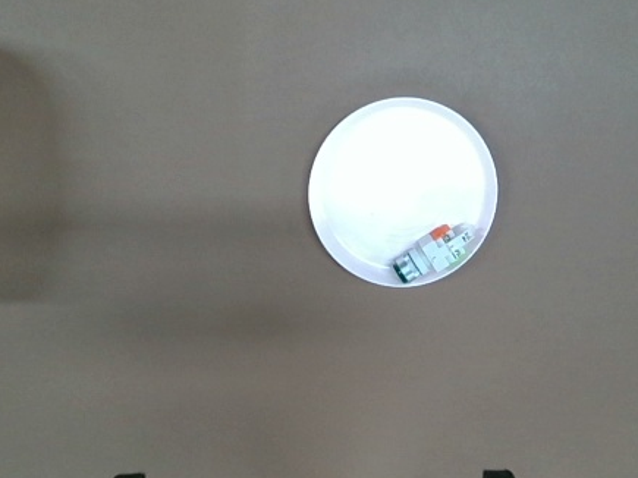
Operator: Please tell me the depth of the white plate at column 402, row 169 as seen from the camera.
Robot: It's roughly 56.2 centimeters from the lens.
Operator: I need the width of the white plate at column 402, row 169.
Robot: Best guess: 18.1 centimeters.
